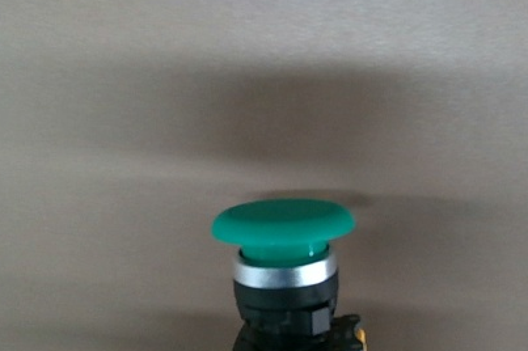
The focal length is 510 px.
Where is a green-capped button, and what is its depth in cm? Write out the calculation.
Pixel: (281, 232)
Opposite edges: (212, 233), (347, 233)
Size in the image = 347 - 212 = 135 px
Real size: about 3.8 cm
Depth = focal length * real size / size in the image = 510 * 3.8 / 135 = 14.4 cm
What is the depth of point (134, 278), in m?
0.187
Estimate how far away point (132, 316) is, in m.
0.191
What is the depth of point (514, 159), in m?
0.173
